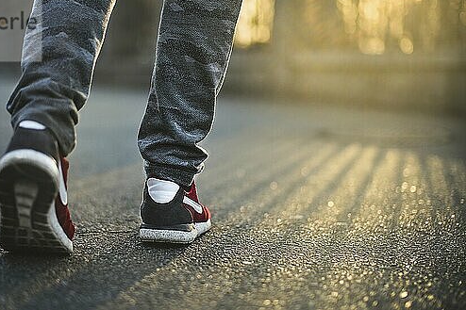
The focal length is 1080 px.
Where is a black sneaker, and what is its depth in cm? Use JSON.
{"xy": [33, 194], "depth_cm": 153.7}
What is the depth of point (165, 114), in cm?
177.6
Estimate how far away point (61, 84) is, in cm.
160.0
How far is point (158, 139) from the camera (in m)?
1.784
